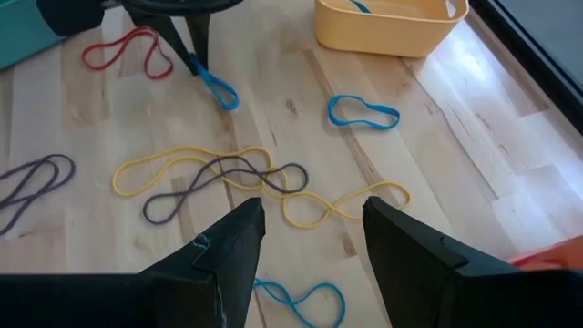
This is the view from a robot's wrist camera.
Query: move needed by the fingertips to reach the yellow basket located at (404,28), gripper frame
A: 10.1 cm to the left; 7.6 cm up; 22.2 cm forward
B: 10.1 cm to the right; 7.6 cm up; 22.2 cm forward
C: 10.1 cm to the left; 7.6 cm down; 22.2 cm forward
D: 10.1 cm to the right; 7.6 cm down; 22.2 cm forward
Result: B
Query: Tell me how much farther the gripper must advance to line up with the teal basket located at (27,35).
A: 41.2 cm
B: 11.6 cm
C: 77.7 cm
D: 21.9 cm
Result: D
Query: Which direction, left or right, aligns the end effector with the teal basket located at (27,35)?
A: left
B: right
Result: A
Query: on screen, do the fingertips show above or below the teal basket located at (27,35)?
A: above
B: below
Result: B
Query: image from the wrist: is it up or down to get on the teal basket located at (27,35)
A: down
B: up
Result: B
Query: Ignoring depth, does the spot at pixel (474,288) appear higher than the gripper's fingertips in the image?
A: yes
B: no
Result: B
